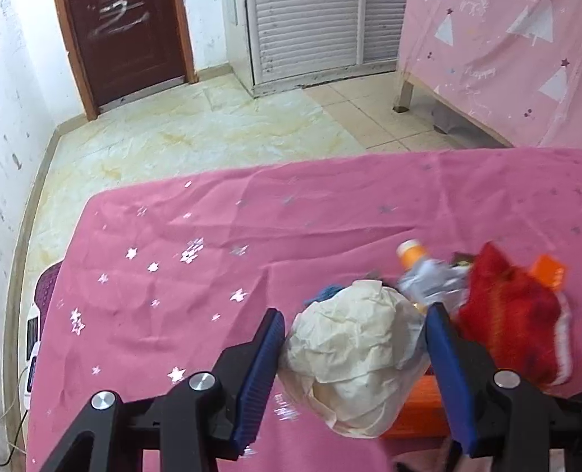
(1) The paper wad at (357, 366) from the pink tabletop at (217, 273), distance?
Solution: About 16.1 cm.
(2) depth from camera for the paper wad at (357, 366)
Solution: About 9.6 cm.
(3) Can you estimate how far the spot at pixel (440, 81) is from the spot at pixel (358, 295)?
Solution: About 164.7 cm.
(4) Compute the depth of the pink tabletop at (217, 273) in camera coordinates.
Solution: About 24.0 cm.
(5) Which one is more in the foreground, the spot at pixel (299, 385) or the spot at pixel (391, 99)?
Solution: The spot at pixel (299, 385).
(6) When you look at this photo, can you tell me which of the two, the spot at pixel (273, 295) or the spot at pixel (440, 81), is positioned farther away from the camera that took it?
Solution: The spot at pixel (440, 81).
